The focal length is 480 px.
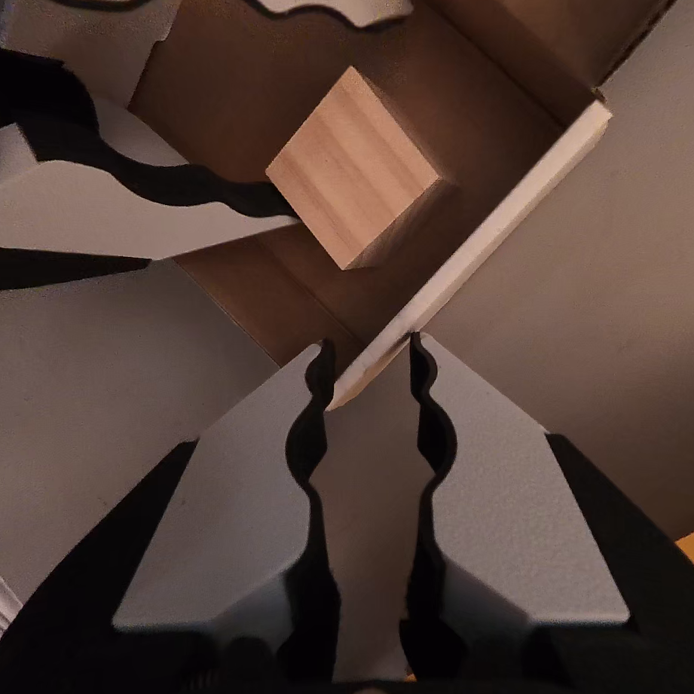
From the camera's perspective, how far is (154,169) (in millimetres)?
138

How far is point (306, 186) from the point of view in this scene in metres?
0.148

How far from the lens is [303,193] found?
0.490 ft

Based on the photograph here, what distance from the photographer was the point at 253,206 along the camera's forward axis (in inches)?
5.98

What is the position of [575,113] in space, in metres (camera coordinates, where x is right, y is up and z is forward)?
(0.061, 0.061, 0.129)

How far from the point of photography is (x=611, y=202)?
0.153 meters

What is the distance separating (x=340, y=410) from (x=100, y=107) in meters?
0.131

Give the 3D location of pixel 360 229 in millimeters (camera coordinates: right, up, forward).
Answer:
(5, 33, 144)

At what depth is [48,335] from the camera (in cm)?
26.5

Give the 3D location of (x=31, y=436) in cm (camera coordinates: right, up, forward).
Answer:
(-18.2, -5.4, 28.9)

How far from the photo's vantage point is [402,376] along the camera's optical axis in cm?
19.2

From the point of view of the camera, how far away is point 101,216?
125 mm

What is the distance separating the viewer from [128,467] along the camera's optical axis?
26.3cm
